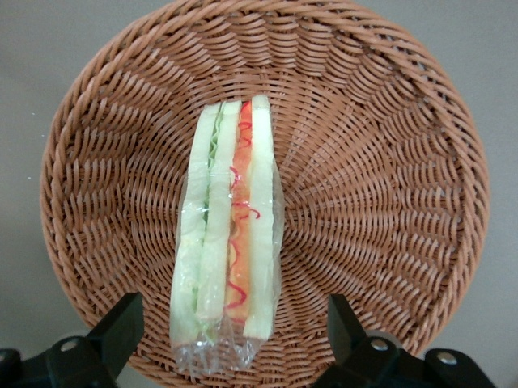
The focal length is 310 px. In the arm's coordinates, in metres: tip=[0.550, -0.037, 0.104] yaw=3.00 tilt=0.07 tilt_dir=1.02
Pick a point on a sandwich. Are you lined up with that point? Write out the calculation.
Sandwich: at (231, 251)
Where the gripper would land: (237, 298)
Offset right in the picture ≈ -0.002 m
Offset up in the picture ≈ 0.029 m
Picture right, in the arm's axes = (cos(yaw), sin(yaw)) = (cos(3.00), sin(3.00)) = (-0.990, 0.141)
Picture up, in the arm's axes = (-sin(yaw), cos(yaw)) = (-0.141, -0.990)
Move = offset right × picture right + offset up × picture up = -0.002 × (-0.990, 0.141) + 0.029 × (-0.141, -0.990) = (-0.002, -0.029) m
Goal = tip + move = (0.550, -0.037) + (-0.002, -0.029) = (0.548, -0.066) m
Distance to move = √((-0.002)² + (-0.029)²) = 0.029 m
Lined up (within 0.02 m)? 0.029 ≥ 0.02, so no
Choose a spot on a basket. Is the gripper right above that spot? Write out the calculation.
Basket: at (388, 162)
Where the gripper would land: (237, 298)
Offset right in the picture ≈ 0.108 m
Offset up in the picture ≈ 0.060 m
Picture right, in the arm's axes = (cos(yaw), sin(yaw)) = (cos(3.00), sin(3.00)) = (-0.990, 0.141)
Picture up, in the arm's axes = (-sin(yaw), cos(yaw)) = (-0.141, -0.990)
Move = offset right × picture right + offset up × picture up = 0.108 × (-0.990, 0.141) + 0.060 × (-0.141, -0.990) = (-0.115, -0.044) m
Goal = tip + move = (0.550, -0.037) + (-0.115, -0.044) = (0.435, -0.081) m
Distance to move = √((-0.115)² + (-0.044)²) = 0.123 m
Lined up (within 0.02 m)? 0.123 ≥ 0.02, so no
